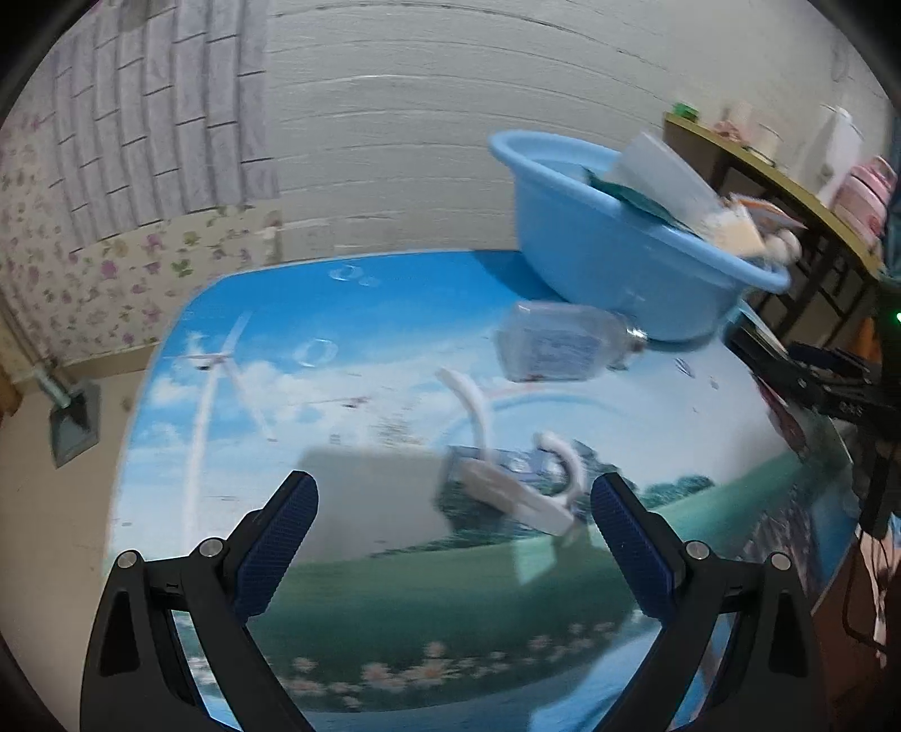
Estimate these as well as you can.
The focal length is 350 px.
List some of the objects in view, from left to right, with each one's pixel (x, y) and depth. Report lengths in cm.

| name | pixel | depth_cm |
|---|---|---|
| white plastic hook | [483, 480] | 12.8 |
| clear plastic bottle | [536, 341] | 16.5 |
| blue plastic basin | [593, 248] | 17.1 |
| white plastic container | [647, 165] | 13.8 |

